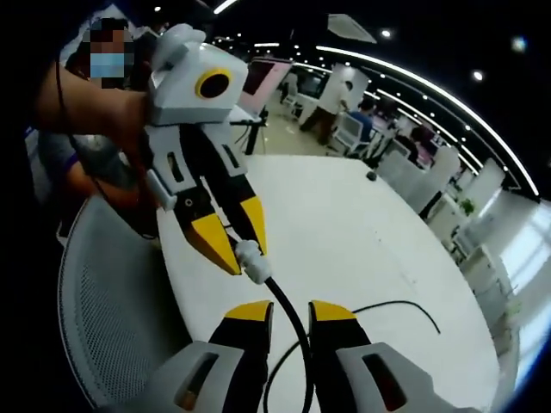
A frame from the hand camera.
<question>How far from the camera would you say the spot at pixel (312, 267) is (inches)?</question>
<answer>15.7 in</answer>
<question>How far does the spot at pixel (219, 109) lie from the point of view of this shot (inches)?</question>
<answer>5.1 in</answer>
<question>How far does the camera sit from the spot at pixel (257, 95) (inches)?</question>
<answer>21.2 in</answer>
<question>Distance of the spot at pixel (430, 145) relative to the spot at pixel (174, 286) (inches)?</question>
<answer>144.4 in</answer>
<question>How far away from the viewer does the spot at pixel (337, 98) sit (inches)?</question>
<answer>109.4 in</answer>
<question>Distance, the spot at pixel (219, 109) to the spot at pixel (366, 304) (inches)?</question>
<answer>18.1 in</answer>
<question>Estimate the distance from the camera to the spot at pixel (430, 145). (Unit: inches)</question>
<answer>88.9 in</answer>
